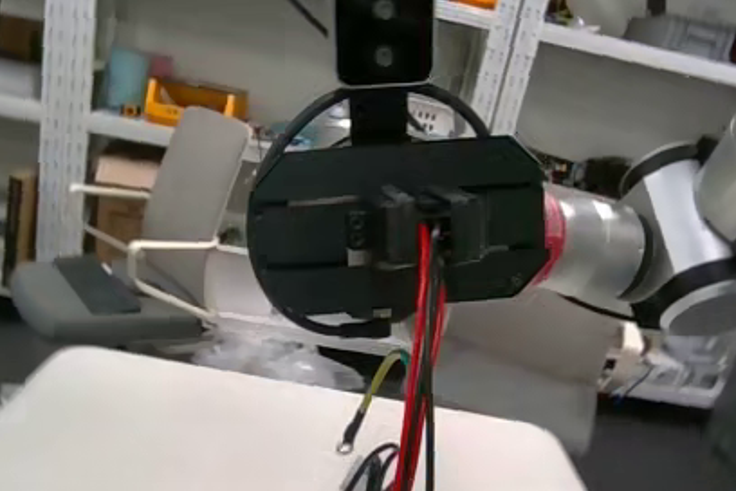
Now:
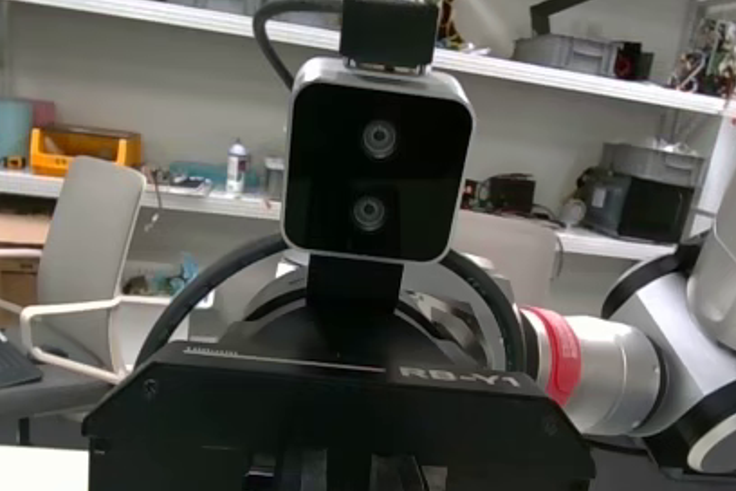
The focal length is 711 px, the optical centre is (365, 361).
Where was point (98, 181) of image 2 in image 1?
[206, 130]
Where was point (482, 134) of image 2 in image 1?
[584, 115]
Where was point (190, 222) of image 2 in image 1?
hidden
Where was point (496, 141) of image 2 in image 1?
[598, 124]
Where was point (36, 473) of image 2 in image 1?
[139, 374]
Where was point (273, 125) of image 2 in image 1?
hidden
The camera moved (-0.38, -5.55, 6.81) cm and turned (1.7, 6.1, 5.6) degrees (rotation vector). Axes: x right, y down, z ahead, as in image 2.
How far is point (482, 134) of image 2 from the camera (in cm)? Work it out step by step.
In image 1: (584, 115)
Lens distortion: small
Corrected for the turn = (584, 115) rotated by (-1.7, -6.1, -5.6) degrees = (479, 128)
Shift in y = 128 - 134 = -6 px, too small to triangulate
Depth ~ 291.0 cm
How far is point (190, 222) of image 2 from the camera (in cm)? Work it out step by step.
In image 1: hidden, so can't triangulate
Depth ~ 263.8 cm
